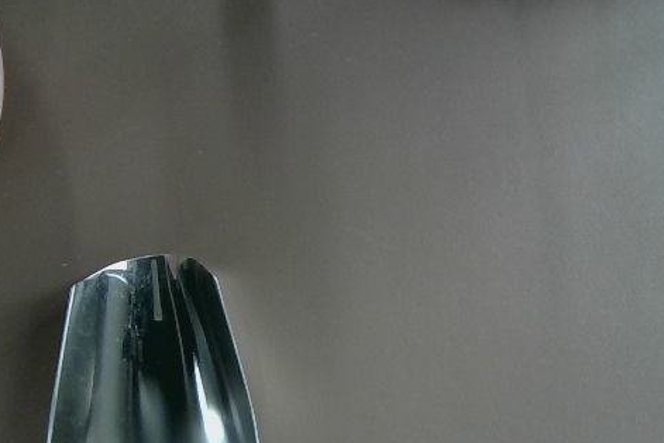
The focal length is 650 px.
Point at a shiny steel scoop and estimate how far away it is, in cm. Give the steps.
Position in the image: (154, 439)
Edges: (51, 417), (257, 440)
Size in pixels = √((257 − 51)² + (440 − 417)²) = 207 px
Real size ≈ 9.6 cm
Distance from the camera = focal length × real size / size in pixels = 650 × 9.6 / 207 = 30.1 cm
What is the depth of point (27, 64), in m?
0.33
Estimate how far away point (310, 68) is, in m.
0.33
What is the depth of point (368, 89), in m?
0.34
